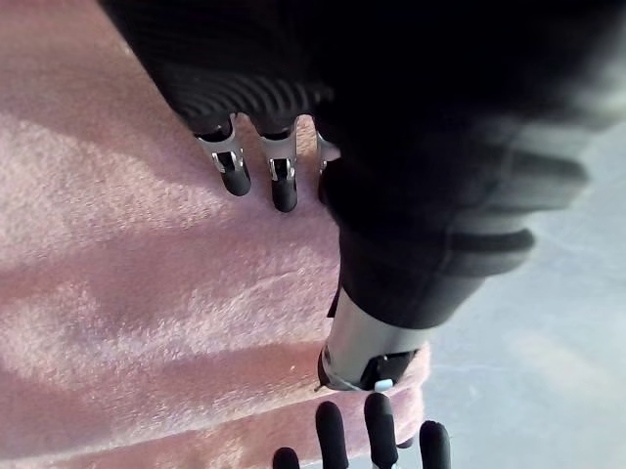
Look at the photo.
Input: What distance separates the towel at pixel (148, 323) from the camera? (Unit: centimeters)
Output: 17.7 cm
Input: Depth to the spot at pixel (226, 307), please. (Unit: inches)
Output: 7.1 in
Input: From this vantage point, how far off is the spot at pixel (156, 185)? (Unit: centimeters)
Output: 16.0 cm
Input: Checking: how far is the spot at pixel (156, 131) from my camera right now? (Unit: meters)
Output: 0.151 m
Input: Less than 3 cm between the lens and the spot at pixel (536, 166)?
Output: no
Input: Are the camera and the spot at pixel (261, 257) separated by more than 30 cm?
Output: no
